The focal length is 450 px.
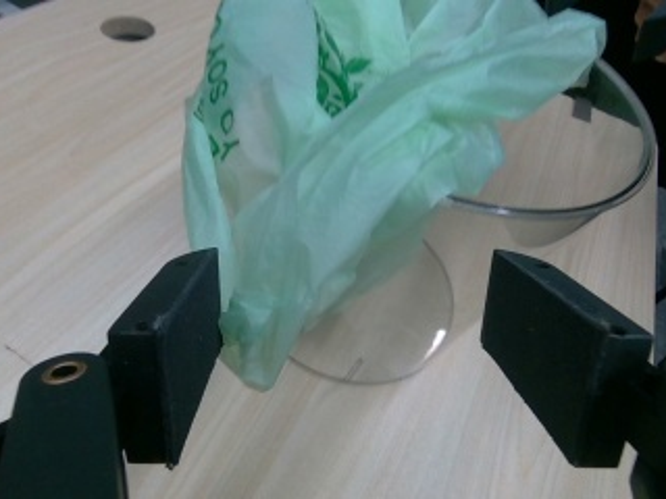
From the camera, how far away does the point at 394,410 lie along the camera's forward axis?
25.2 cm

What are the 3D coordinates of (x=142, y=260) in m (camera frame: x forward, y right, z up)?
(0.274, -0.118, -0.007)

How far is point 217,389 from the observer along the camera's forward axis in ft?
0.777

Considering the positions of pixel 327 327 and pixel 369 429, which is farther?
pixel 327 327

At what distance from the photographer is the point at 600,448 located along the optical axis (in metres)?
0.075

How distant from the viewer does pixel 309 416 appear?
0.783 ft

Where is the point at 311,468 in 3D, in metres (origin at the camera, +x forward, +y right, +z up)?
(0.223, -0.011, -0.109)

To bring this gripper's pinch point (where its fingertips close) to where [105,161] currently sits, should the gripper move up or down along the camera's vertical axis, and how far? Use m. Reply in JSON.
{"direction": "up", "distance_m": 0.071}

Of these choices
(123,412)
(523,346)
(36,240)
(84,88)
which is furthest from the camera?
(84,88)

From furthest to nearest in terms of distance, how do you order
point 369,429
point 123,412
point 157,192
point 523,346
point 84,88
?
point 84,88 → point 157,192 → point 369,429 → point 523,346 → point 123,412

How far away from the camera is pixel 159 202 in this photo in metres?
0.305

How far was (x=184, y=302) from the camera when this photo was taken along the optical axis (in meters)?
0.078

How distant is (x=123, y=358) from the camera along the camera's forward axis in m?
0.068

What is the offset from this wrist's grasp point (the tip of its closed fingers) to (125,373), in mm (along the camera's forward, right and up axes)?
(-45, -37, -12)

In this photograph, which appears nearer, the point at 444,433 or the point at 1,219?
the point at 444,433

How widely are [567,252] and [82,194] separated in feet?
1.185

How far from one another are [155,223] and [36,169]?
0.095 meters

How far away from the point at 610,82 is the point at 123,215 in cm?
28.2

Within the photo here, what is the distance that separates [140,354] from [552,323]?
70 millimetres

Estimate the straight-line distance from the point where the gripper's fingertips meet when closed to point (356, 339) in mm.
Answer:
167

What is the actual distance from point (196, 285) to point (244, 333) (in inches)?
1.06

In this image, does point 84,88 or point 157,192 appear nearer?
point 157,192

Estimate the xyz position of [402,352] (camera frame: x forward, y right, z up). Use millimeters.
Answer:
(275, 42, -62)

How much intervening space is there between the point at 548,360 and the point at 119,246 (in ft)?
0.857

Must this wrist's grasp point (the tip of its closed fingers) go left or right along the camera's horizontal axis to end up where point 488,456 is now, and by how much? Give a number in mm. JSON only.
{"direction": "right", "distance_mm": 79}

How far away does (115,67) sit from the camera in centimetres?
38.7

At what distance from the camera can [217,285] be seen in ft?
0.324
